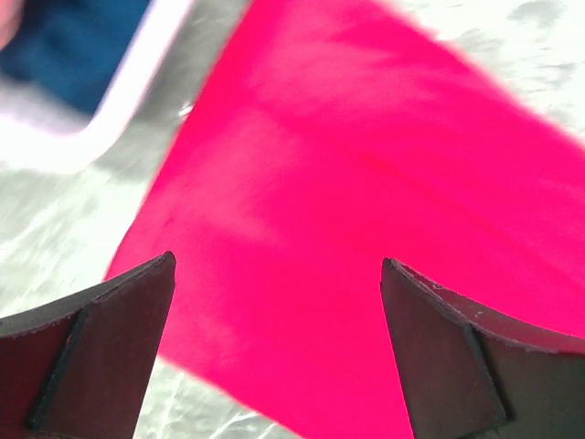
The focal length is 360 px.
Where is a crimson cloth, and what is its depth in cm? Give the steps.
Location: (342, 144)
Edges: (274, 418), (475, 70)
Size in the image = sqrt((475 - 274)**2 + (418 - 70)**2) = 402 px
Actual size ~ 33.1 cm
Distance = focal length * actual size / size in the image = 360 * 33.1 / 402 = 29.6 cm
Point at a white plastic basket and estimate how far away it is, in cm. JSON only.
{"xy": [47, 137], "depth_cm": 17.4}
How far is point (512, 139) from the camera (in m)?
0.284
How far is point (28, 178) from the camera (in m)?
0.276
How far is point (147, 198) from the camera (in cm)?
28.2
